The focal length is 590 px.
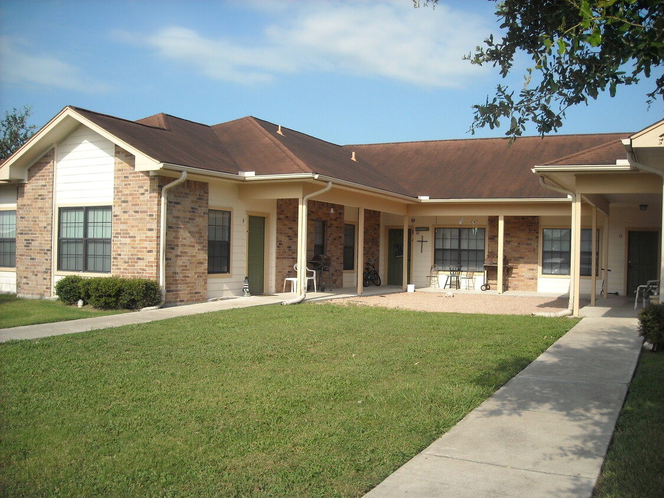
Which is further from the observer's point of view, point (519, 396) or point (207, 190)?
point (207, 190)

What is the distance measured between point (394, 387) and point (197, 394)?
2.09 meters

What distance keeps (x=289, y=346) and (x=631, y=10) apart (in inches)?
245

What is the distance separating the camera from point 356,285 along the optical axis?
19297 millimetres

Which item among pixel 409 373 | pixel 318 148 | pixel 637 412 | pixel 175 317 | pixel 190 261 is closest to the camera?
pixel 637 412

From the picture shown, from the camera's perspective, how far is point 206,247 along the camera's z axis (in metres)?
14.1

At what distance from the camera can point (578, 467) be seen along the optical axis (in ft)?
14.2

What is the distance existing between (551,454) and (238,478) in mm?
2415

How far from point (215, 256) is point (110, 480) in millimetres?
10798

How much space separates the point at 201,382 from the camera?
650 centimetres

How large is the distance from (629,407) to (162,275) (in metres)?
9.75

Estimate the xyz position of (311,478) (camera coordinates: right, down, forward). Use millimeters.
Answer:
(-142, 1580, 4066)

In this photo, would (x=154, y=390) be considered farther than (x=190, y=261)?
No

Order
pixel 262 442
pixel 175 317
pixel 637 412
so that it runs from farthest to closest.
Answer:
pixel 175 317, pixel 637 412, pixel 262 442

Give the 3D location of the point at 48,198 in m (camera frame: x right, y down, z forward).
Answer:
(-7.11, -1.26, 14.78)

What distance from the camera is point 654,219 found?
17625mm

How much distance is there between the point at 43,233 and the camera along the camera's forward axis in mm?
14852

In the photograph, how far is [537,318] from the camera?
12.2m

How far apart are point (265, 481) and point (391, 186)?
49.9ft

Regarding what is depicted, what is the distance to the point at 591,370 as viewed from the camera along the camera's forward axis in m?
7.50

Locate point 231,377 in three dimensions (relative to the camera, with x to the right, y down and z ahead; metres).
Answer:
(-1.15, 1.47, 6.75)

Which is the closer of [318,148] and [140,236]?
[140,236]

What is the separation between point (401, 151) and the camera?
77.8ft
